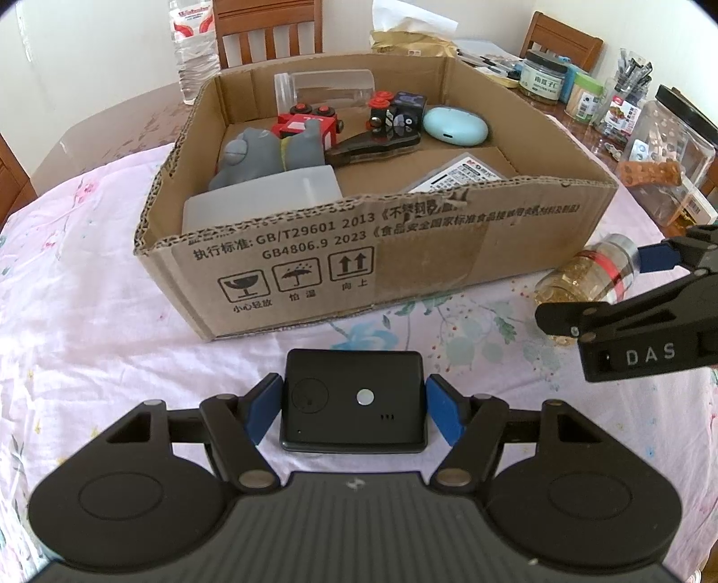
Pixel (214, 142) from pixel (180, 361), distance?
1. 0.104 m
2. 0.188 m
2. 0.188 m
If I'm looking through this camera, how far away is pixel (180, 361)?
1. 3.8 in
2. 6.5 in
2. 6.5 in
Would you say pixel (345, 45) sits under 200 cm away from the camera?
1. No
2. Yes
2. Yes
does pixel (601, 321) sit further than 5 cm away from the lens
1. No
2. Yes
2. Yes
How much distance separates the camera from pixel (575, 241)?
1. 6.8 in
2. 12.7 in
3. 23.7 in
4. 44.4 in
1. 6.8 in
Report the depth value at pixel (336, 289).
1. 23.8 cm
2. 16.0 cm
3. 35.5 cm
2. 16.0 cm
